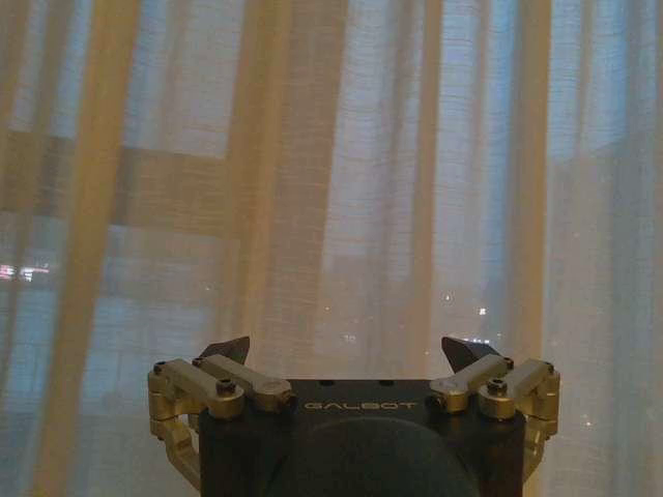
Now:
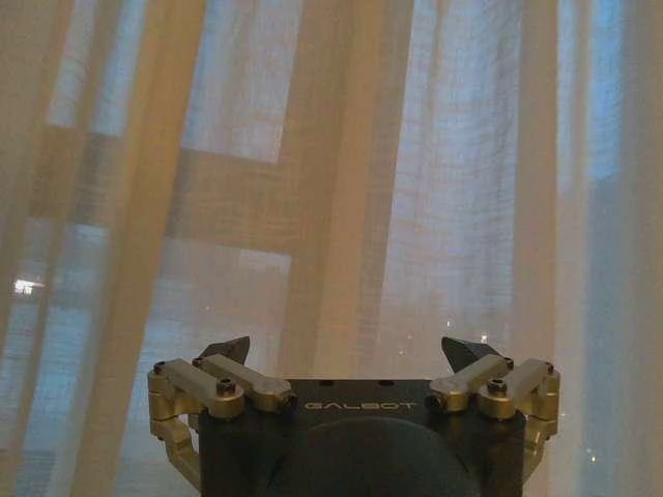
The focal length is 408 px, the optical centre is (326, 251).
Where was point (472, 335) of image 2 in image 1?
[350, 299]
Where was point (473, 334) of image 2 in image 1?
[350, 298]
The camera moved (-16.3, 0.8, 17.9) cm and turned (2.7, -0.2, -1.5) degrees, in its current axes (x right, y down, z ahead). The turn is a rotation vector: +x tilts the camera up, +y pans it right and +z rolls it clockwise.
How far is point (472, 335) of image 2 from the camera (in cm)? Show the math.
Match in image 1: (350, 299)
Lens distortion: small
Corrected for the turn = (350, 299) rotated by (-2.7, 0.2, 1.5) degrees = (350, 319)
Parallax in x = 350 − 472 = -122 px
Pixels from centre = 350 − 326 = 24 px
Depth = (focal length × move right − pixels from centre × move ahead) / parallax = (408 × (-16.3) − 24 × 17.9) / (-122) = (-6650.4 − 429.6) / (-122) = -7080 / (-122) = 58.0 cm
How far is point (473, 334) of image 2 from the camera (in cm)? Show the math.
Match in image 1: (350, 298)
Lens distortion: small
Corrected for the turn = (350, 298) rotated by (-2.7, 0.2, 1.5) degrees = (350, 318)
Parallax in x = 350 − 473 = -123 px
Pixels from centre = 350 − 326 = 24 px
Depth = (focal length × move right − pixels from centre × move ahead) / parallax = (408 × (-16.3) − 24 × 17.9) / (-123) = (-6650.4 − 429.6) / (-123) = -7080 / (-123) = 57.6 cm
